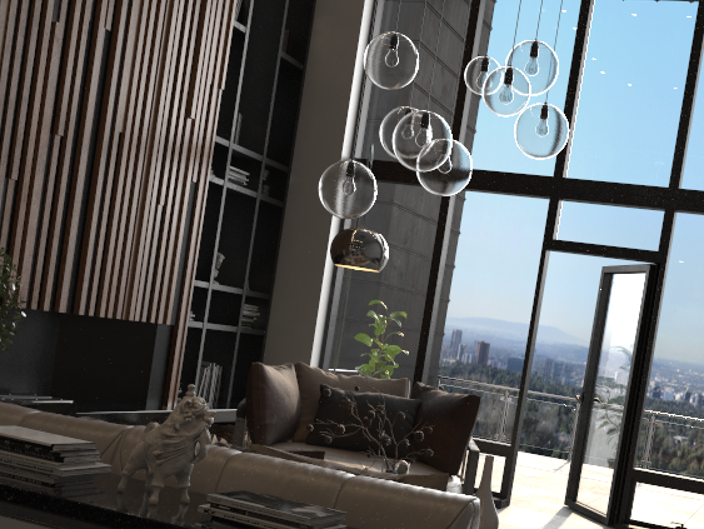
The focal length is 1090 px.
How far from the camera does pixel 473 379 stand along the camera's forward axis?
27.7ft

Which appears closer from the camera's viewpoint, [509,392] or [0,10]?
[0,10]

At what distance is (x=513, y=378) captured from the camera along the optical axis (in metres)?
8.32

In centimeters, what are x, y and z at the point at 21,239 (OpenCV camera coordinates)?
(-174, -12, 592)

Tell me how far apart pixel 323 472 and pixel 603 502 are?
5907 millimetres

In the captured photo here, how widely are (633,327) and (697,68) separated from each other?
1.92m

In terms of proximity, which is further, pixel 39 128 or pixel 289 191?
pixel 289 191

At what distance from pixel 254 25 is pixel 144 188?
2310 mm

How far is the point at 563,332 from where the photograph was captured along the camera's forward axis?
25.7m

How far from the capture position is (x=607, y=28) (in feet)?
27.4

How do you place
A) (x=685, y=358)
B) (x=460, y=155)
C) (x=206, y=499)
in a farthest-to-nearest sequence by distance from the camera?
(x=685, y=358), (x=460, y=155), (x=206, y=499)

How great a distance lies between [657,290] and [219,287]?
10.5 ft

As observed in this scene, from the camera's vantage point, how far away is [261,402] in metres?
6.30

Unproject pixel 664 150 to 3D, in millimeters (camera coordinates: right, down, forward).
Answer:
(2296, -828, 8077)

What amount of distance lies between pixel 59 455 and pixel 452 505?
3.04 feet

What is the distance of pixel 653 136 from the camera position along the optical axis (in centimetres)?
812

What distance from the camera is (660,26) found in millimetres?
8195

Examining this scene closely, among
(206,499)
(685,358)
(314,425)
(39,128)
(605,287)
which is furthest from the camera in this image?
(605,287)

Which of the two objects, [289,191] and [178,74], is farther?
[289,191]

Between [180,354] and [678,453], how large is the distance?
3626mm

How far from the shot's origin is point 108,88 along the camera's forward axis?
6436 mm

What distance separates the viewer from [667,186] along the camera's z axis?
316 inches

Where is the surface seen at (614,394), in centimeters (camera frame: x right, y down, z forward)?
(201, 100, 826)
